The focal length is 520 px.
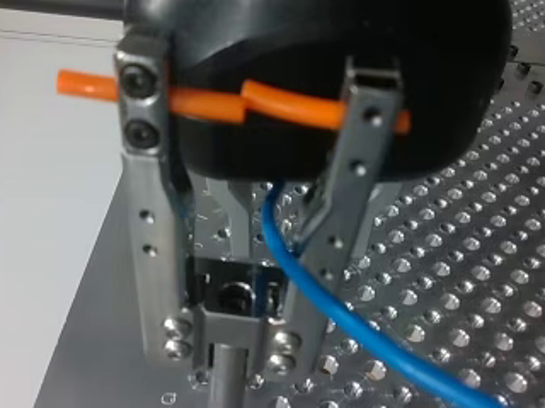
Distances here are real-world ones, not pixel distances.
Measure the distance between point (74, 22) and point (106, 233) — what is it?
319 mm

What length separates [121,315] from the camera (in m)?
0.224

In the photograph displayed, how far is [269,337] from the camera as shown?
0.298 feet

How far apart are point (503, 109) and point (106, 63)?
0.298 meters

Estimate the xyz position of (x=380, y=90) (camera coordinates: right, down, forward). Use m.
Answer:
(0.012, -0.013, 0.058)

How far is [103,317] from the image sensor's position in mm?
222

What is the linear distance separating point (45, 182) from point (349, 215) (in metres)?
0.258

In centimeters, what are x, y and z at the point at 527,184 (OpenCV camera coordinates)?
(15.6, -1.2, 32.2)

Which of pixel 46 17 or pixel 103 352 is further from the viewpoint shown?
pixel 46 17

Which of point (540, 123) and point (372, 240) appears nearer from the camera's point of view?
point (372, 240)

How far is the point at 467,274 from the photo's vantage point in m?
0.262

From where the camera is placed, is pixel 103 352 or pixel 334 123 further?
pixel 103 352

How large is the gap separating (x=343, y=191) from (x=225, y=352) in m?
0.043

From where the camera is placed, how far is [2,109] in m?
0.338

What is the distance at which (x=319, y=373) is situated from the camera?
21.3cm

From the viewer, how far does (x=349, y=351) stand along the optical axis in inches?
8.77

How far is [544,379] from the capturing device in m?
0.222

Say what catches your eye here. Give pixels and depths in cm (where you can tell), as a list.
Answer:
- blue cable [338,320]
- post [227,383]
- orange tube [286,102]: 6.3 cm
